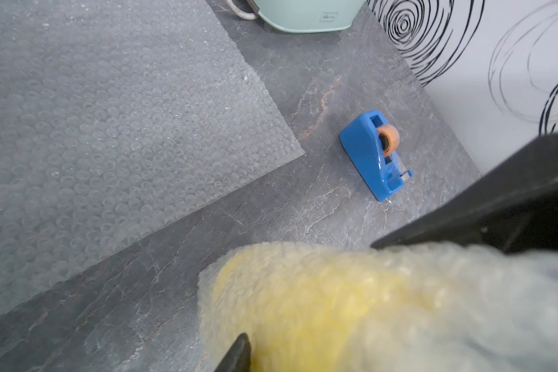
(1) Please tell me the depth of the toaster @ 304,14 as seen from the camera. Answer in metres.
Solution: About 0.339 m.
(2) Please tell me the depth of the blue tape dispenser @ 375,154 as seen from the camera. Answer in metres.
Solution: About 0.322 m.
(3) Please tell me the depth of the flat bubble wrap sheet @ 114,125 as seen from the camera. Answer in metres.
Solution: About 0.211 m.
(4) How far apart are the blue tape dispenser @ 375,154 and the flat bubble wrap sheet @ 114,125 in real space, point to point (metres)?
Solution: roughly 0.297 m
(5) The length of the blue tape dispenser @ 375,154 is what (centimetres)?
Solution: My estimate is 11.5 cm.
